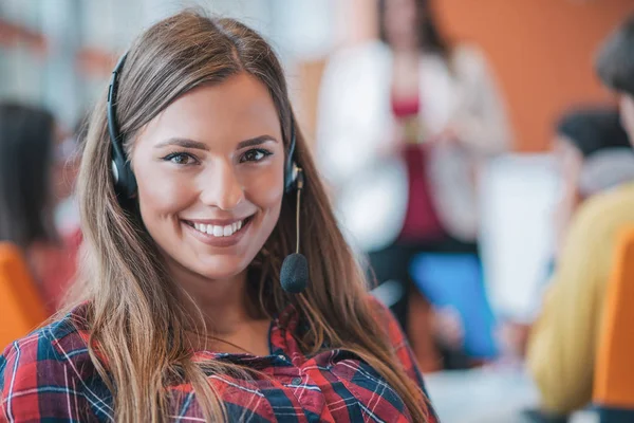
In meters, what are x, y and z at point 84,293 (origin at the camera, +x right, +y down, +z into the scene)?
(-0.35, 0.12, 1.14)

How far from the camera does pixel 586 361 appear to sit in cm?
159

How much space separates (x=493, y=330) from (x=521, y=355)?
18.6 inches

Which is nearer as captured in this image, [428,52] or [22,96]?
[428,52]

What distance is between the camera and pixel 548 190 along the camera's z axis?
4.07 meters

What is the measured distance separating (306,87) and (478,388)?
236 centimetres

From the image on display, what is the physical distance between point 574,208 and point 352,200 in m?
0.85

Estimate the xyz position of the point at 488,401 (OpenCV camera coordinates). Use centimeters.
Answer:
(50, 55, 221)

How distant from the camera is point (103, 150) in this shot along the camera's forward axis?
3.68 feet

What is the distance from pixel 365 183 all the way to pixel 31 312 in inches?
62.7

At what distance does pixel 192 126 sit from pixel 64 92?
2.98 metres

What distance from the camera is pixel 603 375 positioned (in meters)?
1.40

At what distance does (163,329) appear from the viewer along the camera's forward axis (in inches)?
41.5

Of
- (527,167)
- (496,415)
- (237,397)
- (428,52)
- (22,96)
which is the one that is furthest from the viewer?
(527,167)

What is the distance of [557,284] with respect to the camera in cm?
163

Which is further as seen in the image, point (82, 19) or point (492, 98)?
point (82, 19)

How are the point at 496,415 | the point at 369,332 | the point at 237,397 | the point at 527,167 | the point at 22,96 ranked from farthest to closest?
the point at 527,167, the point at 22,96, the point at 496,415, the point at 369,332, the point at 237,397

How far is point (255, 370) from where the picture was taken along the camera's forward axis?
1.05 meters

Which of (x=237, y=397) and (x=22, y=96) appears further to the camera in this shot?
(x=22, y=96)

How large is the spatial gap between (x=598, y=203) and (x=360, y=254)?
1.70 ft

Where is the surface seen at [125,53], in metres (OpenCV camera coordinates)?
(-0.28, -0.23, 1.12)

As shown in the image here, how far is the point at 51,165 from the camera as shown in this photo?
232 centimetres

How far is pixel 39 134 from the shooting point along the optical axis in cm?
228
